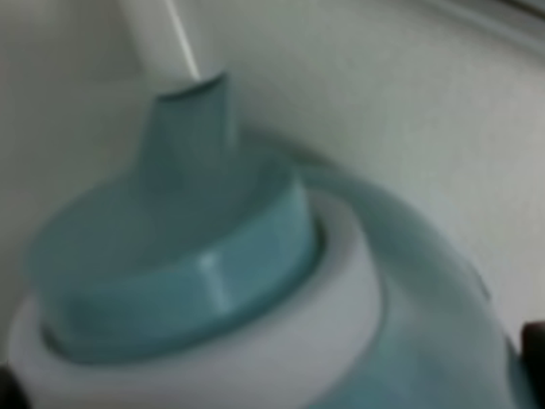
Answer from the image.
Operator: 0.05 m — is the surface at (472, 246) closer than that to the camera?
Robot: Nope
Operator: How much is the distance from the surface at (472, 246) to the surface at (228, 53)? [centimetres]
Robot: About 4.9 cm
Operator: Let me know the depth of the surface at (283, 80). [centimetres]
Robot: About 12.1 cm
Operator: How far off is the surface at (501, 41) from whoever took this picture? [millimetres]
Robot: About 121 mm
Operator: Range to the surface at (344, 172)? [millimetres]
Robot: About 126 mm
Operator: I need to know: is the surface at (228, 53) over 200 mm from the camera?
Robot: Nope
